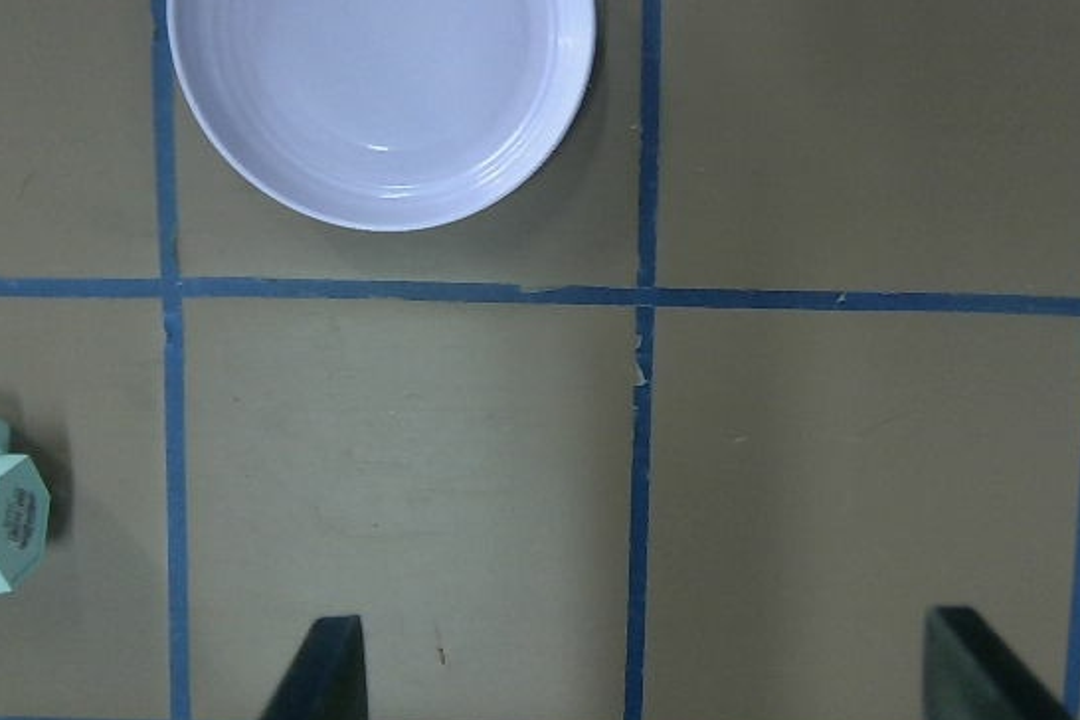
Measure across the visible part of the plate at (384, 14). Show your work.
True size: about 20.3 cm
Opposite edges: (169, 28), (594, 28)
Size in pixels = 594 - 169 = 425 px
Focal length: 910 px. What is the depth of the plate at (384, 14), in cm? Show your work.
Distance from the camera = focal length * true size / size in pixels = 910 * 20.3 / 425 = 43.5 cm
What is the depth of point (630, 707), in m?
0.504
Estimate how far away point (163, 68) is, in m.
0.457
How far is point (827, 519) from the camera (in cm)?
49.5
